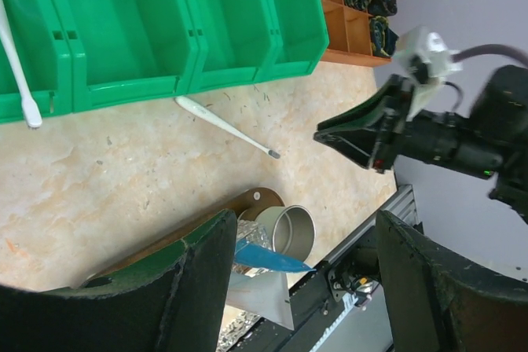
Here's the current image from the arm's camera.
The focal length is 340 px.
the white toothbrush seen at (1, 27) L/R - Left.
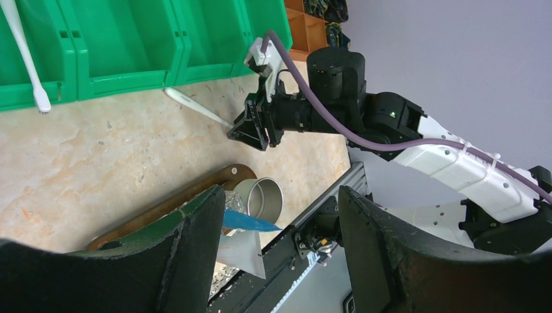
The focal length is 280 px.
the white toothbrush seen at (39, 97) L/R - Left.
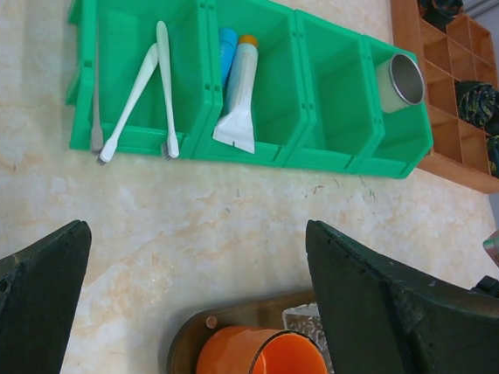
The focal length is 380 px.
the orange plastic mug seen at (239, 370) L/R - Right.
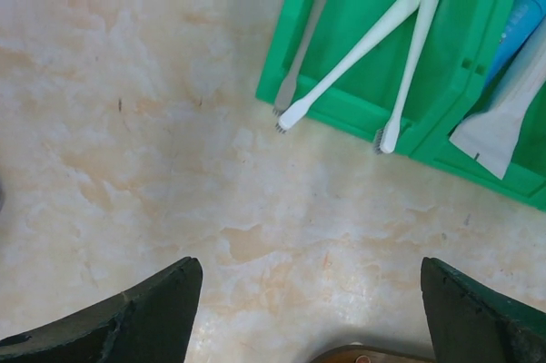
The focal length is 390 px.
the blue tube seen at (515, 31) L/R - Right.
